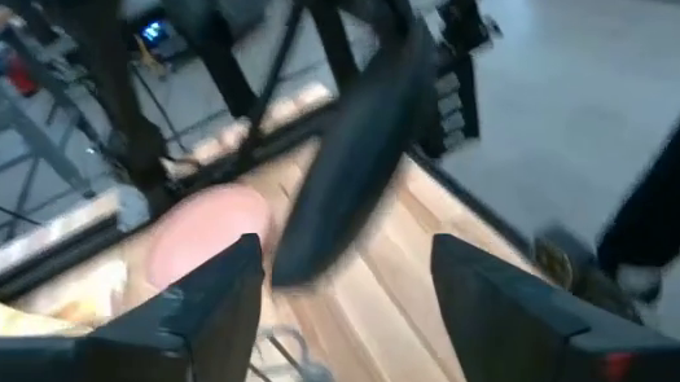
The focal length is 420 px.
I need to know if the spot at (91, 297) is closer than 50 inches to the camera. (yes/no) yes
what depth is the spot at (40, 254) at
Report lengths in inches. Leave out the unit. 28.3
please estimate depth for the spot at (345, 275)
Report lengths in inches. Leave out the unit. 20.1
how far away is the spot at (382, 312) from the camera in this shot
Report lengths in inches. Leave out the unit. 18.1
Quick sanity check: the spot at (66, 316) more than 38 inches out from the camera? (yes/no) no
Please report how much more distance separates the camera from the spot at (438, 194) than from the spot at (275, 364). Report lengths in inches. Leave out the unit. 4.4
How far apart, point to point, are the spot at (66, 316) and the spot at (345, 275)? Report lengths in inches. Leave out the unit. 15.8
